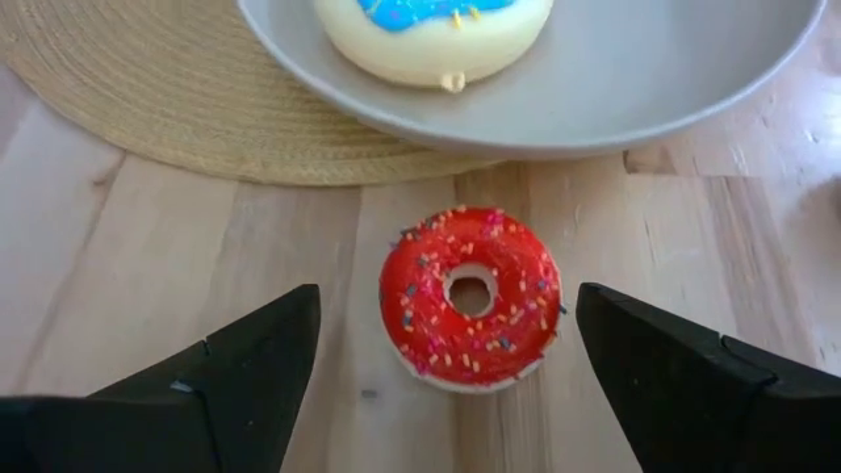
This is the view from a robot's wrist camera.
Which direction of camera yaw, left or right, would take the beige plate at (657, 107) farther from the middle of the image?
left

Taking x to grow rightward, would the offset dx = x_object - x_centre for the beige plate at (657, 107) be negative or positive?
positive

